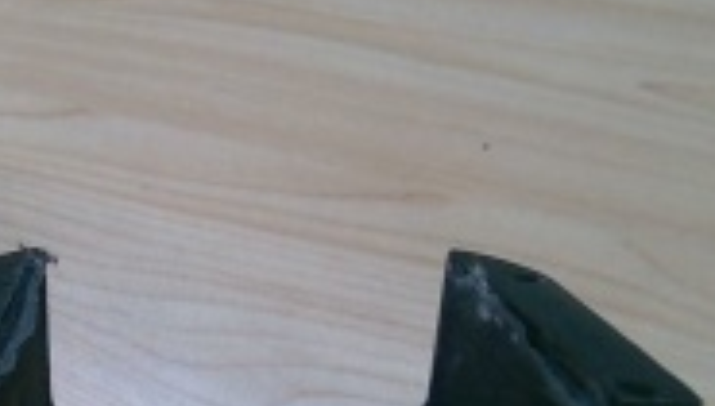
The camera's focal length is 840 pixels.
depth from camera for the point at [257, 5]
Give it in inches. 11.7
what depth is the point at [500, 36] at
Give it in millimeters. 285
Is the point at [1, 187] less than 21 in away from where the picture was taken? Yes
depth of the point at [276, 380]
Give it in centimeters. 19.4
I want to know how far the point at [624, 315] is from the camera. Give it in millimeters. 212
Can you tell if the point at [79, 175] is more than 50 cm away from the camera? No
